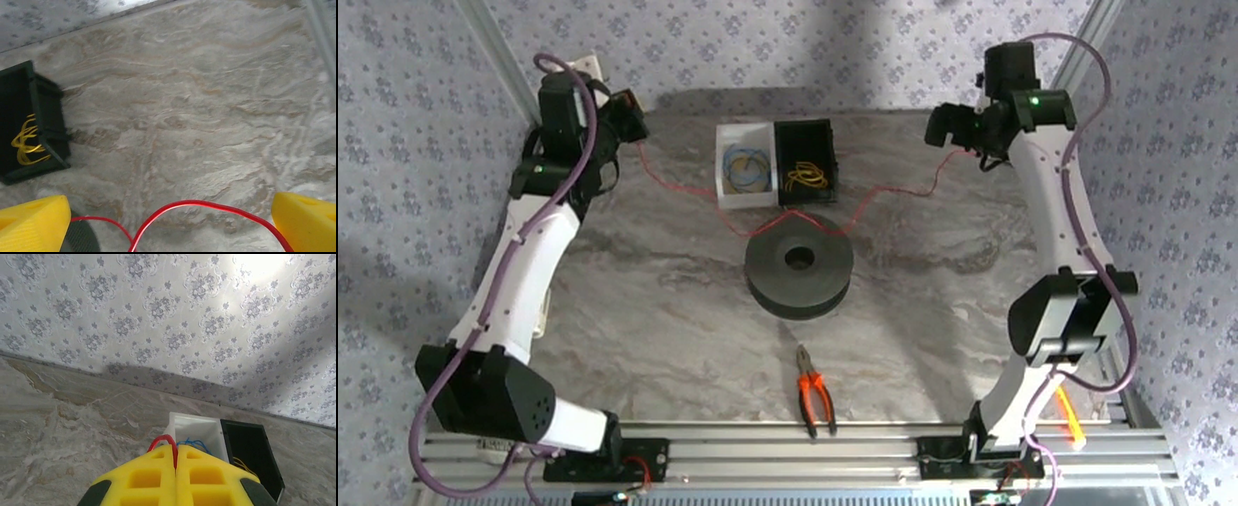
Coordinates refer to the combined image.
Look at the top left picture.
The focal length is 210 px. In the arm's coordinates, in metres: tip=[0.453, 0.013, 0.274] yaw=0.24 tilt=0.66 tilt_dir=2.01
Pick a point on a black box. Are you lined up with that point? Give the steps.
Black box: pixel (45, 118)
Spot straight below the gripper: (193, 177)
Error right in the picture ≈ -0.227 m
Error up in the picture ≈ 0.096 m
Picture right, in the arm's axes = (cos(yaw), sin(yaw)) = (cos(0.24), sin(0.24)) = (0.971, 0.238)
Picture up, in the arm's axes = (-sin(yaw), cos(yaw)) = (-0.238, 0.971)
Move = error right * picture right + error up * picture up = -0.227 * (0.971, 0.238) + 0.096 * (-0.238, 0.971) = (-0.243, 0.039) m
New position = tip + move = (0.453, 0.013) + (-0.243, 0.039) = (0.210, 0.052) m
Distance to move = sqrt((-0.243)^2 + 0.039^2) = 0.246 m
Lined up (within 0.02 m)? 0.246 >= 0.02, so no
